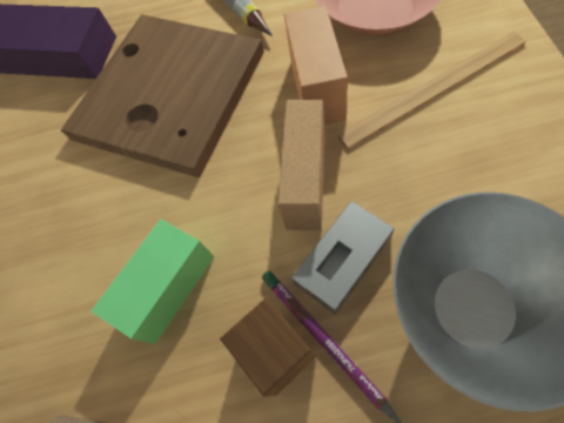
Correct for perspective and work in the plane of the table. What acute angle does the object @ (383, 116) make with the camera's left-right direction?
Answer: approximately 31 degrees
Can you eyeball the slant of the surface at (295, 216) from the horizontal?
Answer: approximately 90 degrees
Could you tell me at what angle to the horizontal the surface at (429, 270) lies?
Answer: approximately 54 degrees
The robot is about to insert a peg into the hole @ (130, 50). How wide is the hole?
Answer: approximately 0.6 inches
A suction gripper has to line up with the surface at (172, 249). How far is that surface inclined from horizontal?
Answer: approximately 0 degrees
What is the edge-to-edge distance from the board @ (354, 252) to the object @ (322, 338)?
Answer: approximately 0.2 inches
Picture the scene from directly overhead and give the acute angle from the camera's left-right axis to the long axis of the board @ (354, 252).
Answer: approximately 51 degrees
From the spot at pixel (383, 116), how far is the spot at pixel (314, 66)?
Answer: approximately 2.6 inches
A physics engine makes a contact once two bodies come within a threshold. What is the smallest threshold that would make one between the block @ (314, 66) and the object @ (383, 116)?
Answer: approximately 0.3 inches
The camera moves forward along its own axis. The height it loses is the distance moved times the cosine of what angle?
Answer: approximately 25 degrees
